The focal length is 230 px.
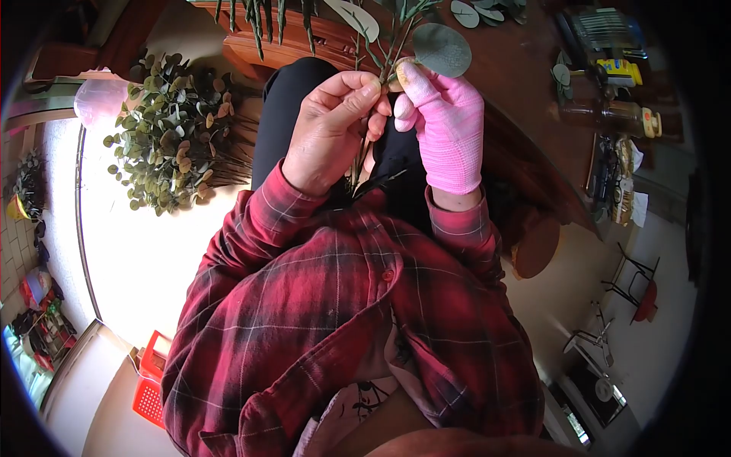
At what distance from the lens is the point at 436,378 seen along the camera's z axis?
13.0 cm

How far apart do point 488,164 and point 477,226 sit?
520mm

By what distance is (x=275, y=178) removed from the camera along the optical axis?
22.2 centimetres

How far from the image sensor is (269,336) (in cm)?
14.8

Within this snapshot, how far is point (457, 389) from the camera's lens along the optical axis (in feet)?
0.384

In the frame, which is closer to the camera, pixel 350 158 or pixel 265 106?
pixel 350 158

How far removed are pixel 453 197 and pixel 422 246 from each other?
0.215ft

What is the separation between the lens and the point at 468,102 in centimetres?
16.2

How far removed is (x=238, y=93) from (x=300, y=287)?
766 mm

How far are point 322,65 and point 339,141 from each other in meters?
0.225

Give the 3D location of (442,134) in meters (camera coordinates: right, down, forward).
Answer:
(0.077, -0.075, 0.166)

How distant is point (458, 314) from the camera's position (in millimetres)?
180

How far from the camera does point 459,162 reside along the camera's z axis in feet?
0.576

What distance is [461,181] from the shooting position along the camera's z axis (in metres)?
0.188

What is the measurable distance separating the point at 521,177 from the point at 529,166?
0.089 metres

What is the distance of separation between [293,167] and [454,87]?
163mm

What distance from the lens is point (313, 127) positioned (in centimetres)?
18.7

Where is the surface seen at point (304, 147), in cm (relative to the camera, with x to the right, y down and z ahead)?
(-3.6, -6.9, 19.3)

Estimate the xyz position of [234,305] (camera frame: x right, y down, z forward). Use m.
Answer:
(-0.097, 0.067, 0.178)
